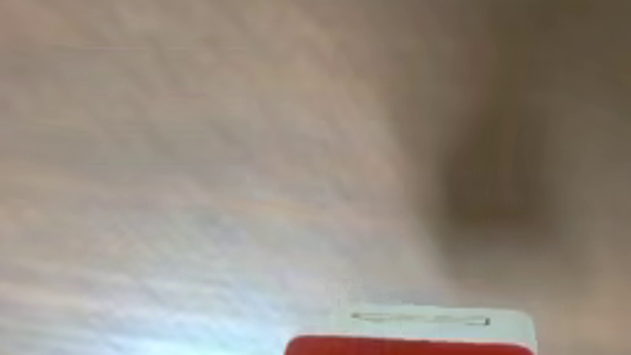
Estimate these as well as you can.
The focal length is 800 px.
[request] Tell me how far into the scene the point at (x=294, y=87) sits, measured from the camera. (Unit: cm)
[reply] 15.9
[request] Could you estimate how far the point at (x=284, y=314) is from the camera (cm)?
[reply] 16.2
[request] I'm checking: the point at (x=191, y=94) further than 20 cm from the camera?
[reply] no
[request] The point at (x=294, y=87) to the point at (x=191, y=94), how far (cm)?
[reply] 2.1
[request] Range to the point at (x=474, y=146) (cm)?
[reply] 15.4
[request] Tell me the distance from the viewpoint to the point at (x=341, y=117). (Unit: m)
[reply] 0.158
